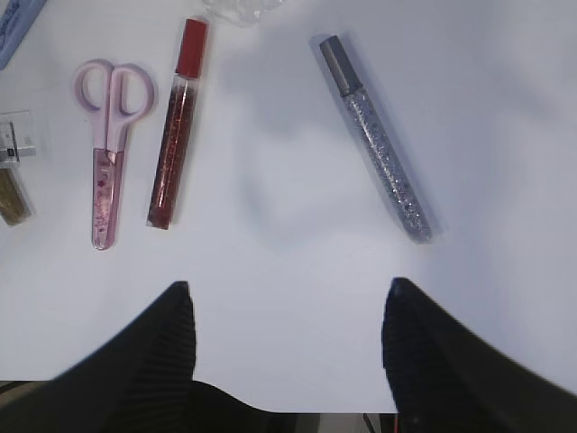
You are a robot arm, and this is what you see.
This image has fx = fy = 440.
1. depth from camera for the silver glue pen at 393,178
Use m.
That's 0.253 meters.
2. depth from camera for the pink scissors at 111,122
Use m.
That's 0.283 meters.
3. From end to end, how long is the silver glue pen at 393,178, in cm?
Around 12.8 centimeters long.
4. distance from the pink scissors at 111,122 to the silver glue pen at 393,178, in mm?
It's about 179 millimeters.
